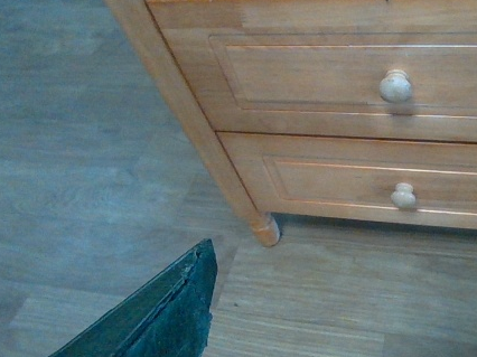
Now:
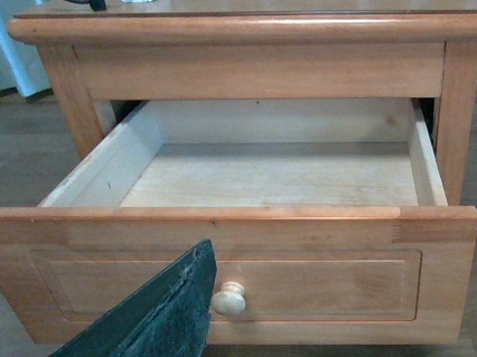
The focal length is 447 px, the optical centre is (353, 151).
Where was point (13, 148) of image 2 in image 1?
[108, 23]
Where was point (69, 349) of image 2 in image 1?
on the gripper
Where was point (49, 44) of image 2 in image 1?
out of view
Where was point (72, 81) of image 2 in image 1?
out of view
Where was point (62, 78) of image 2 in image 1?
out of view
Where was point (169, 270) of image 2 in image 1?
on the gripper
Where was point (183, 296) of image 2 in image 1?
on the gripper
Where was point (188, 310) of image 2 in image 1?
on the gripper
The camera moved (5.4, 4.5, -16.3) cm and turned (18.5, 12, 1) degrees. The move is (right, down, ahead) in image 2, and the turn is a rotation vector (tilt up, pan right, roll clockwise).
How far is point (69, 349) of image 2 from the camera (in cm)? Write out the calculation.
Same point in image 1: it moves with the camera, so can't triangulate
Depth by eye ≈ 6.8 cm
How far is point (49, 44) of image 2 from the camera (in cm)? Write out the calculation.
Same point in image 1: out of view, so can't triangulate
Depth by eye ≈ 44.0 cm
